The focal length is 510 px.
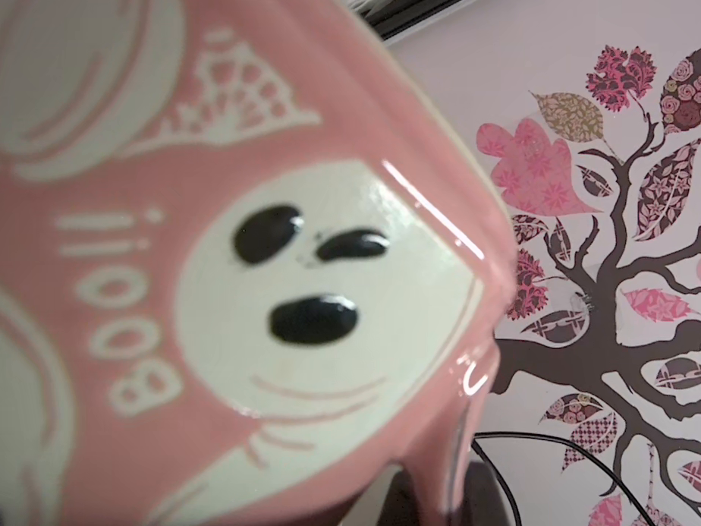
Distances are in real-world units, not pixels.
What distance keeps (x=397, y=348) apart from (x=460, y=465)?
1.03 inches

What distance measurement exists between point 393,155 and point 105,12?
0.114 feet

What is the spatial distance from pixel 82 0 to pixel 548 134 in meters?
0.679

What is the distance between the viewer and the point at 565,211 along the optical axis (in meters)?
0.641

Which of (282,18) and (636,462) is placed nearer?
(282,18)

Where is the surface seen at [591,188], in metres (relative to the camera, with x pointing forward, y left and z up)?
(0.627, -0.321, 0.092)

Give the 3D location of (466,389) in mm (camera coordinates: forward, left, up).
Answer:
(82, -19, -19)

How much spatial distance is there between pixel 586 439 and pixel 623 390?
0.076 metres

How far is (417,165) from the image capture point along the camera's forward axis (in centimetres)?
6.6

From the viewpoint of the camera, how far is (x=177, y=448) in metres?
0.073

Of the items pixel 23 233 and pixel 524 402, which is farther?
pixel 524 402

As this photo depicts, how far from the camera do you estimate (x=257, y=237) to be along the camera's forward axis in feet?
0.207

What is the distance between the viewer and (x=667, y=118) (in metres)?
0.587

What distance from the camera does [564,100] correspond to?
64.2 centimetres

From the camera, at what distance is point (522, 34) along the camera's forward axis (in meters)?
0.668

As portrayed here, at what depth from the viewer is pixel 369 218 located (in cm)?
6.5

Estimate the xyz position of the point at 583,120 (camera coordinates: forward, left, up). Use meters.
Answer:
(0.632, -0.315, 0.180)

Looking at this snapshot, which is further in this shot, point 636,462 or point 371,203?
point 636,462

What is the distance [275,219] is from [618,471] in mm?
694

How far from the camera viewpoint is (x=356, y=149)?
0.062m
